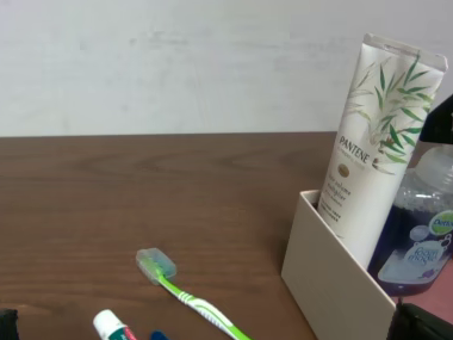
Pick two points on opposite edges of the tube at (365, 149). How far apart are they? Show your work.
Real size ≈ 5.1 cm
Opposite edges: (335, 139), (406, 163)
Apparent size = sqrt((406 - 335)^2 + (163 - 139)^2) = 75 px
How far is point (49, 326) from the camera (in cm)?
29.6
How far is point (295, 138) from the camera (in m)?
0.640
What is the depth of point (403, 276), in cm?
32.5
